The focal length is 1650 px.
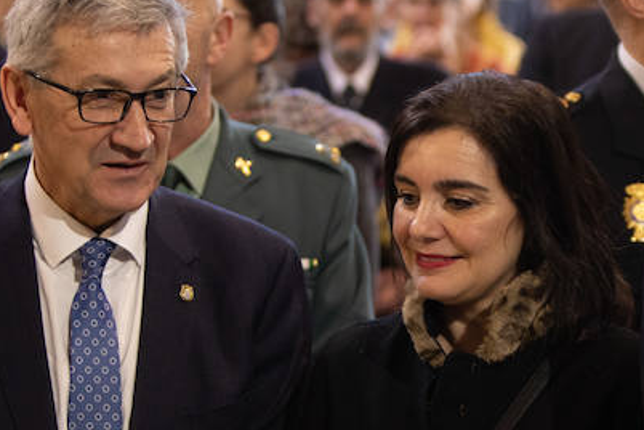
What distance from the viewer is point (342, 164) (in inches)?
130

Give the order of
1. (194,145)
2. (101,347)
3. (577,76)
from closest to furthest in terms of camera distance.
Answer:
(101,347) < (194,145) < (577,76)

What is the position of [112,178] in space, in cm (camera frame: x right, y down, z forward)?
(-29, -5, 232)

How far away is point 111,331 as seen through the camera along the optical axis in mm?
2324

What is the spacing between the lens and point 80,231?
238 centimetres

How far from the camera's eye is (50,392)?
227 cm

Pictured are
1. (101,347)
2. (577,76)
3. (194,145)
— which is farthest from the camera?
(577,76)

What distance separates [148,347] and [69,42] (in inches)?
17.0

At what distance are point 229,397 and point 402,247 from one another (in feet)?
1.15

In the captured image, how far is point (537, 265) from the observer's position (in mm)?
2445

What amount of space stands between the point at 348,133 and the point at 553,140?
152 centimetres

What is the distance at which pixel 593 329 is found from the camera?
241 cm

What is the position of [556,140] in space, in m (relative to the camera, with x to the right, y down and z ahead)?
(0.35, -0.11, 2.46)

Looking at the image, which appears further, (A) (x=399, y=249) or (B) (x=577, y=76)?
(B) (x=577, y=76)

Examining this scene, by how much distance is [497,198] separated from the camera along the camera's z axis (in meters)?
2.41

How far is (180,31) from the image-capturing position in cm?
242

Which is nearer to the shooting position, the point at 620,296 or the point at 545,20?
the point at 620,296

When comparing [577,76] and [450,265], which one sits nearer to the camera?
[450,265]

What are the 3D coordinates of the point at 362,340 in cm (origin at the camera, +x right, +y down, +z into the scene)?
(6, 19, 246)

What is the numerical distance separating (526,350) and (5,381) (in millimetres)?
732

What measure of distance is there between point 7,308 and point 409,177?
1.98 ft

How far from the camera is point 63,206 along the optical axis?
2.39 m

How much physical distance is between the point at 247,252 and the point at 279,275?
0.06m
